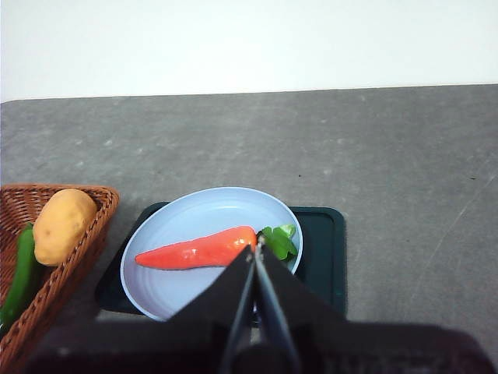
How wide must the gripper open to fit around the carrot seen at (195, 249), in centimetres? approximately 3.0 centimetres
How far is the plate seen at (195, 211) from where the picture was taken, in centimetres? approximately 45.9 centimetres
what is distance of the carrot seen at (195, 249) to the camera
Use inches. approximately 15.0 inches
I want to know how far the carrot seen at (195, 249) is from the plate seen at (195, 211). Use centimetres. approximately 8.7 centimetres
